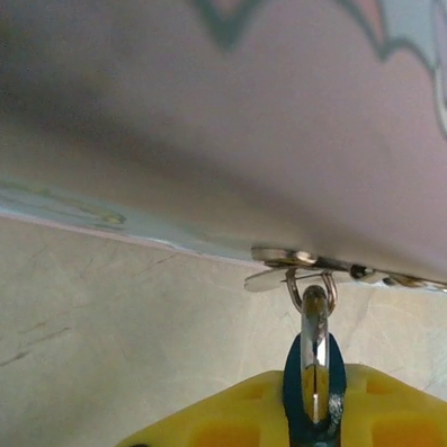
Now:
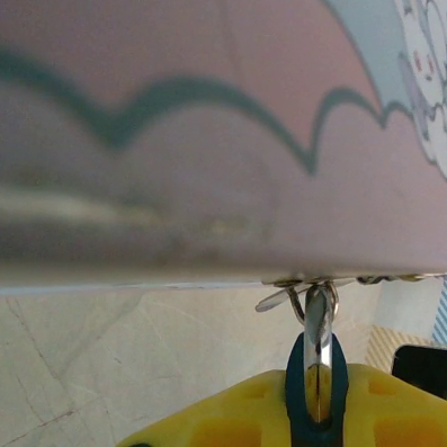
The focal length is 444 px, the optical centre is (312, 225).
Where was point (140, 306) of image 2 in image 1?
[368, 311]
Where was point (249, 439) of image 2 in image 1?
on the gripper
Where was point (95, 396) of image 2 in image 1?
hidden
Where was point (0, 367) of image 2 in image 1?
hidden
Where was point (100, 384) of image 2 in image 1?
hidden
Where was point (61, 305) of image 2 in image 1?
hidden
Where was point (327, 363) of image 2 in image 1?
moved
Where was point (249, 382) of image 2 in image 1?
on the gripper
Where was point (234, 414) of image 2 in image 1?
on the gripper
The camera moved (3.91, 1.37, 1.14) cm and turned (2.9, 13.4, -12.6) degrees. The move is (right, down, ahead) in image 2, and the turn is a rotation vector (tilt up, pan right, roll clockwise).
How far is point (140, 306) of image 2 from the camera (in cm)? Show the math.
In image 1: (368, 311)
Lens distortion: small
Corrected for the turn = (368, 311) rotated by (-2.9, -13.4, 12.6) degrees = (242, 334)
Parallax in x = 242 − 140 = 102 px
Pixels from centre = 242 − 312 = -70 px
Depth = (focal length × move right − pixels from centre × move ahead) ÷ parallax = (444 × 3.91 − (-70) × 1.14) ÷ 102 = (1736.04 − (-79.8)) ÷ 102 = 1815.84 ÷ 102 = 17.8 cm
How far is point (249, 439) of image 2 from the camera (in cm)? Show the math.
In image 1: it moves with the camera, so can't triangulate
Depth ≈ 7.0 cm
